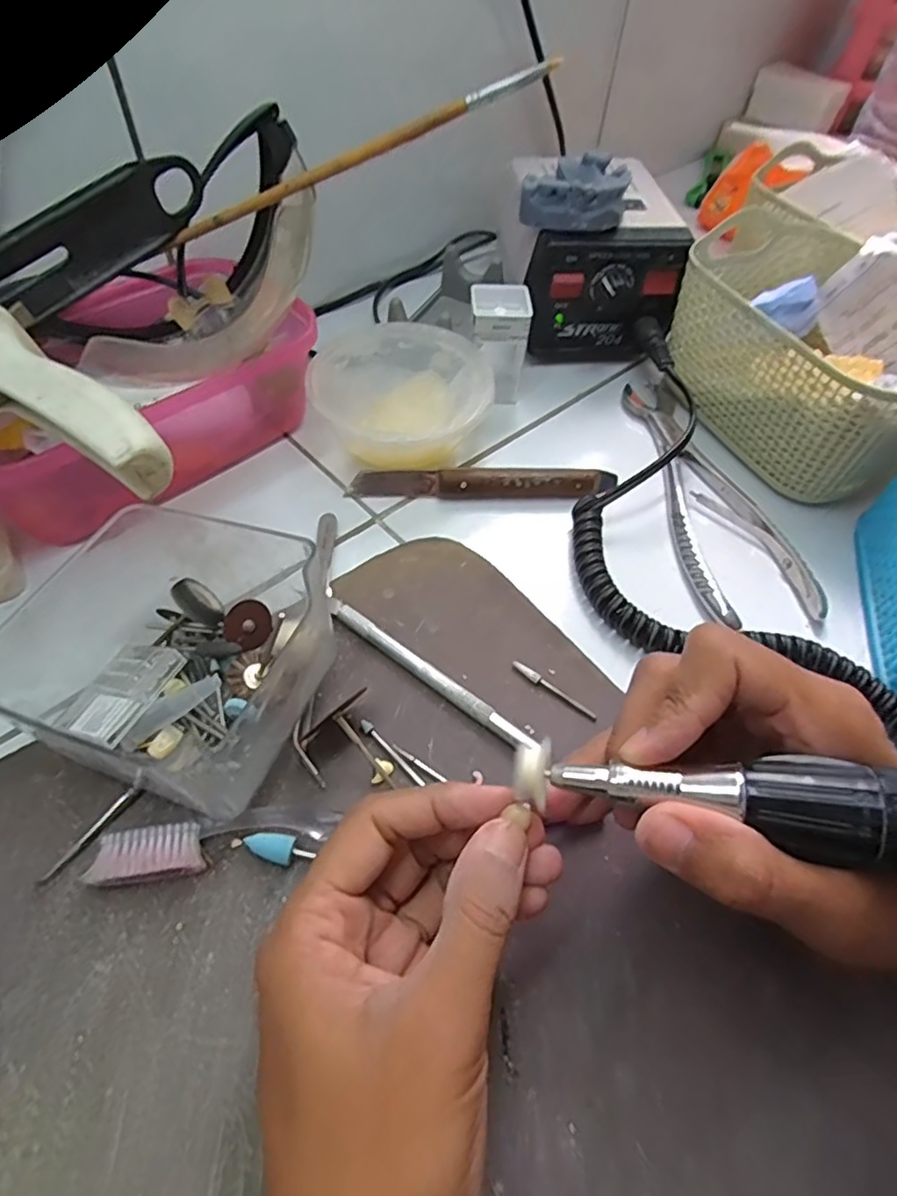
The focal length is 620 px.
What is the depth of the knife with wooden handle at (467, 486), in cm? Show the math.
Edge pixels: (350, 484), (617, 482)
Physical size parallel to the image plane ≈ 15.1 cm
Size in the image = √((617 - 350)² + (484 - 482)²) = 267 px
Distance = focal length × physical size / size in the image = 620 × 15.1 / 267 = 35.1 cm
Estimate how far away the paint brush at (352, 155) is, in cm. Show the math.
Edge pixels: (173, 244), (560, 60)
Physical size parallel to the image plane ≈ 20.0 cm
Size in the image = √((560 - 173)² + (244 - 60)²) = 429 px
Distance = focal length × physical size / size in the image = 620 × 20.0 / 429 = 28.9 cm
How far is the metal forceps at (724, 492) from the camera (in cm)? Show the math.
Edge pixels: (625, 385), (820, 629)
Physical size parallel to the image plane ≈ 18.0 cm
Size in the image = √((820 - 625)² + (629 - 385)²) = 312 px
Distance = focal length × physical size / size in the image = 620 × 18.0 / 312 = 35.8 cm
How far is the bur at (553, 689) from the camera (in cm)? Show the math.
Edge pixels: (512, 663), (595, 722)
Physical size parallel to the image plane ≈ 4.6 cm
Size in the image = √((595 - 512)² + (722 - 663)²) = 102 px
Distance = focal length × physical size / size in the image = 620 × 4.6 / 102 = 28.0 cm
